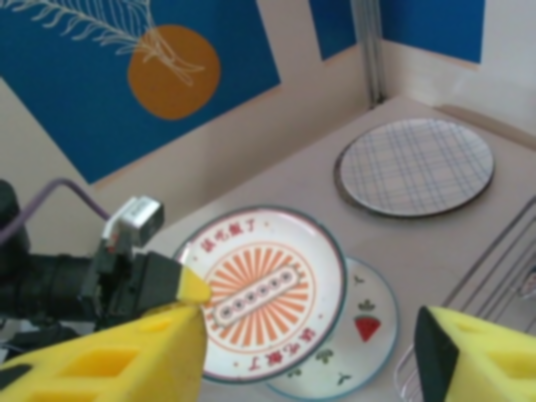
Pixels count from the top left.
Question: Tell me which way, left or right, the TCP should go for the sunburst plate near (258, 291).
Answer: left

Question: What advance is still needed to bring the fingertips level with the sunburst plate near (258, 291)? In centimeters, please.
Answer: 20.6 centimeters

